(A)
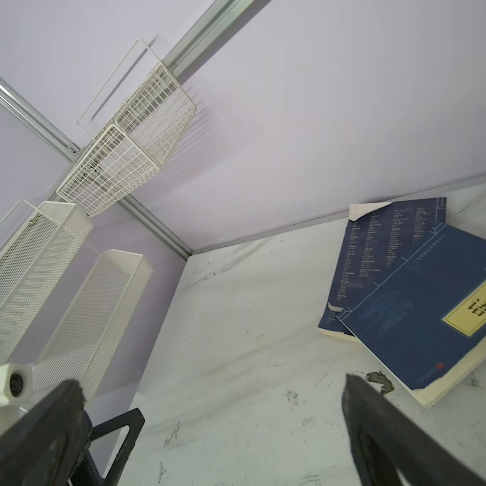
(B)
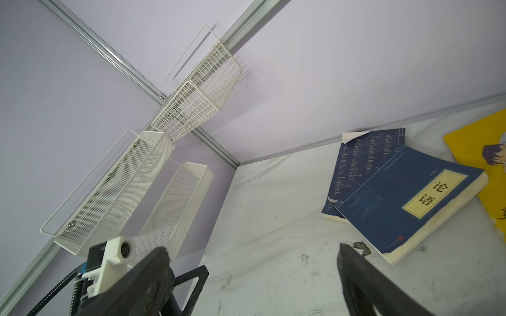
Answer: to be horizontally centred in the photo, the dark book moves left.
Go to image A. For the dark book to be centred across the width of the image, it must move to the left.
